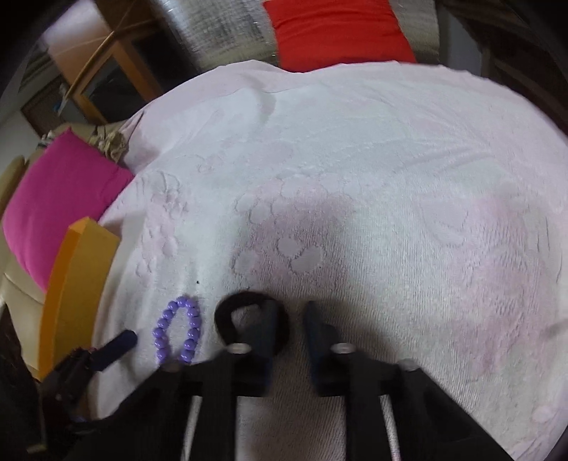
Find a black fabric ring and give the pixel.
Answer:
(227, 309)

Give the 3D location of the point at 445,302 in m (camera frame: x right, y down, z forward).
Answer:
(0.091, 0.030, 0.099)

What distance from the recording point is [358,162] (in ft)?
0.535

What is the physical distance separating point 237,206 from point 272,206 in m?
0.036

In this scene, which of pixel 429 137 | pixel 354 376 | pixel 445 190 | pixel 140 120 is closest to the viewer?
pixel 354 376

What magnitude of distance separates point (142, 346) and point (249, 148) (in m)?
0.236

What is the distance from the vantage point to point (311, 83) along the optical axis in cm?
30.2

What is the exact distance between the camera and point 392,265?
0.392 feet

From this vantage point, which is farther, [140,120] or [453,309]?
[140,120]

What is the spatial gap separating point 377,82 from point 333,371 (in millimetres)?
379

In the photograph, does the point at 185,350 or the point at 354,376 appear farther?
the point at 185,350

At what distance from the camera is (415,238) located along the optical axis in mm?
121

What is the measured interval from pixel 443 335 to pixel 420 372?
49mm

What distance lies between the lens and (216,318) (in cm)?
14.0

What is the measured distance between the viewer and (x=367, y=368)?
0.066 m

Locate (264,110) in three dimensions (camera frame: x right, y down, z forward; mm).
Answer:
(-34, -207, 276)

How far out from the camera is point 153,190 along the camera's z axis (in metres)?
0.262

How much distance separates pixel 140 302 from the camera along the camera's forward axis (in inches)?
6.98
